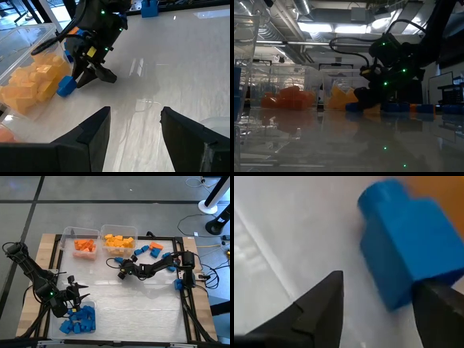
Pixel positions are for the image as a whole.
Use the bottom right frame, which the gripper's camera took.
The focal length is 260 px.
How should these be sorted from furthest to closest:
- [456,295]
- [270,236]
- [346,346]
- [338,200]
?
1. [338,200]
2. [270,236]
3. [346,346]
4. [456,295]

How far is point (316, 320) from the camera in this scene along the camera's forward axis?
0.217 ft

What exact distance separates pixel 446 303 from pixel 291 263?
0.074 m

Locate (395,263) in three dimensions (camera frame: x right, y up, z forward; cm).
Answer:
(1.8, 0.0, 10.3)

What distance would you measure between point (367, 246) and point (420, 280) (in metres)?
0.037

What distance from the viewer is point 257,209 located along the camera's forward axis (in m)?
0.137

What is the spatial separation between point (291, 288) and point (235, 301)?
0.023 meters

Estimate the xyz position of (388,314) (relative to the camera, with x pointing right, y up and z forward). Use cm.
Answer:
(1.8, -2.4, 11.9)

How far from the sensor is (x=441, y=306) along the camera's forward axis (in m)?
0.080

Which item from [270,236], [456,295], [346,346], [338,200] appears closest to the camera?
[456,295]

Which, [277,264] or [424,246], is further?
[277,264]

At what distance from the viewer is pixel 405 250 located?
0.098 meters

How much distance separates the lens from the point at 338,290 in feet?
0.291

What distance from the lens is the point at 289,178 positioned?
15.3cm

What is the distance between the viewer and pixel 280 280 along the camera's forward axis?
0.389 ft

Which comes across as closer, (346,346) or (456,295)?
(456,295)

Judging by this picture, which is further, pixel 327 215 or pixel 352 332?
pixel 327 215

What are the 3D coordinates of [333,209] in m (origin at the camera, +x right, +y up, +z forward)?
(-0.009, 0.030, 0.146)

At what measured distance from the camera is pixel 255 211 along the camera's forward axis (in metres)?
0.137

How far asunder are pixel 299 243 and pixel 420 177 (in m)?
0.080

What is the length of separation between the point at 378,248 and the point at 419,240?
0.019m

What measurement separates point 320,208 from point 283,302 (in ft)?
0.193

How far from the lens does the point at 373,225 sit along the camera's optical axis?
0.114m
